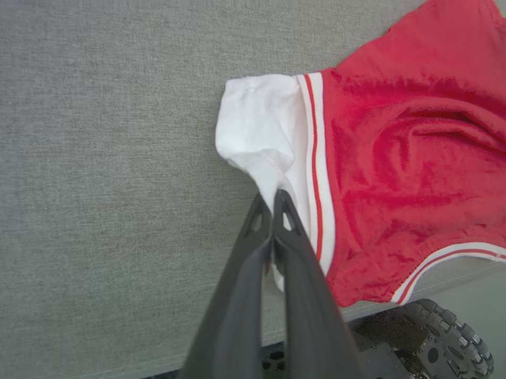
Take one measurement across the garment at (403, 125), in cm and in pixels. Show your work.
Physical span ≈ 19.6 cm
Edges: (370, 42), (456, 257)
Apparent span = √((456 − 370)² + (257 − 42)²) = 232 px
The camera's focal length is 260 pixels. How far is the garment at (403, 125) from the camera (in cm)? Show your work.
Depth = focal length × physical span / apparent span = 260 × 19.6 / 232 = 22.0 cm
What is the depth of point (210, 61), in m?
0.163
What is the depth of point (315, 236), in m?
0.161
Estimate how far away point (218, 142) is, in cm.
14.9
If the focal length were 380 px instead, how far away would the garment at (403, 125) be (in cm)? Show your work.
Depth = focal length × physical span / apparent span = 380 × 19.6 / 232 = 32.1 cm
